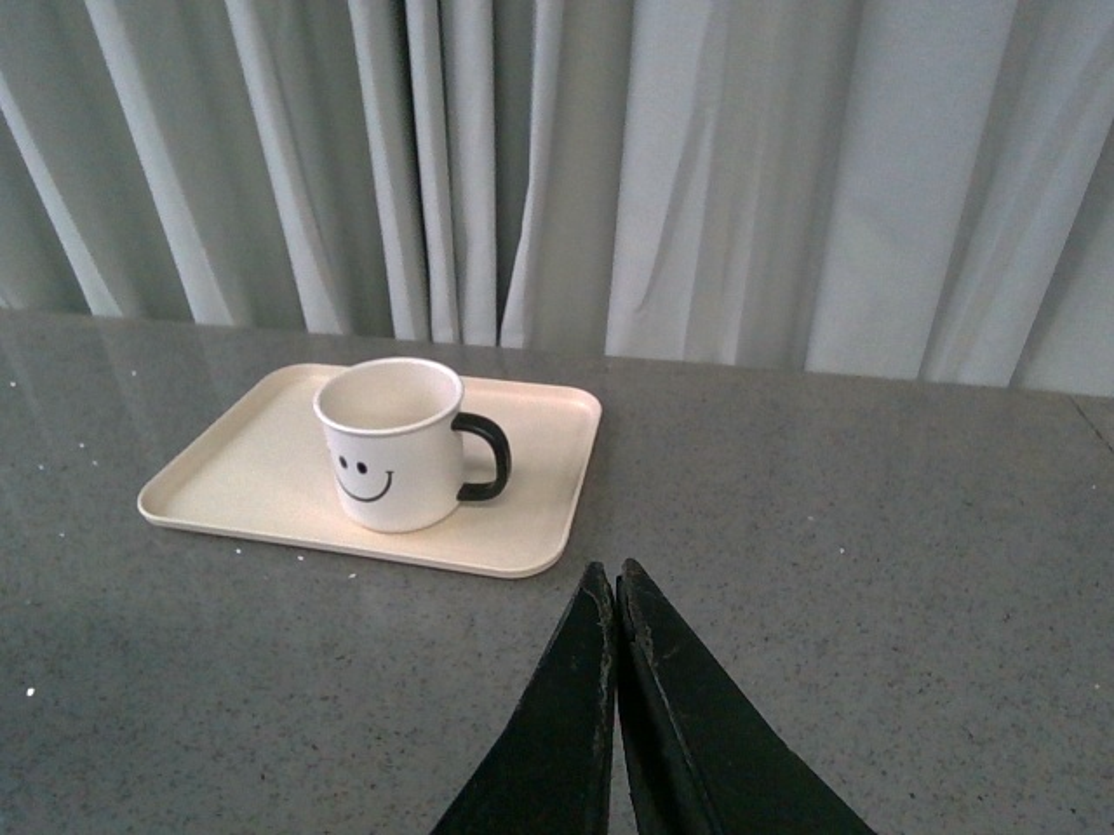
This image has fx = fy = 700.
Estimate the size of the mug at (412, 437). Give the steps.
Real span ≈ 11.9 cm
Edge pixels: (386, 359), (439, 519)
Span in pixels = √((439 − 386)² + (519 − 359)²) = 169 px
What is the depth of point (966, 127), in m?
0.501
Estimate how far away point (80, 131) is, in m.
0.700
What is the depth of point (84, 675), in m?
0.374
